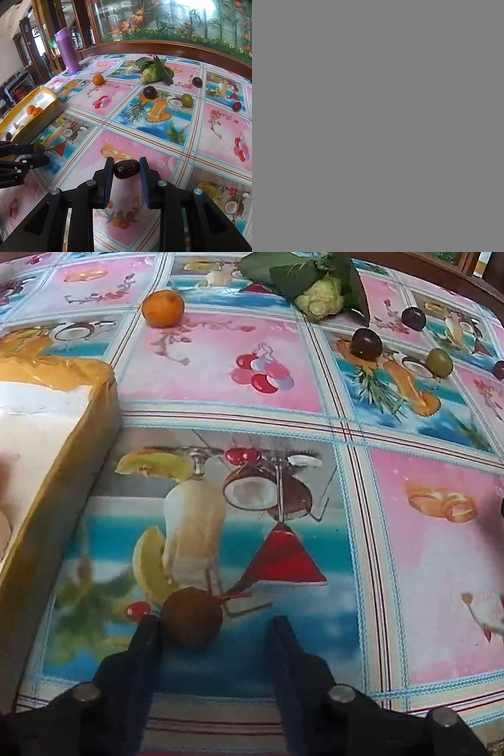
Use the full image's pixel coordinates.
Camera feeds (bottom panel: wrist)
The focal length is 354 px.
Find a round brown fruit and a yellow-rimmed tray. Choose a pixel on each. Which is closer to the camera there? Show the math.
Round brown fruit: at (192, 619), depth ≈ 11.3 cm
Yellow-rimmed tray: at (0, 368), depth ≈ 15.4 cm
Comparison: 11.3 < 15.4
Answer: round brown fruit
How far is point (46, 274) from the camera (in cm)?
31.0
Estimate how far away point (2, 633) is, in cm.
9.3
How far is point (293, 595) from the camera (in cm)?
13.7
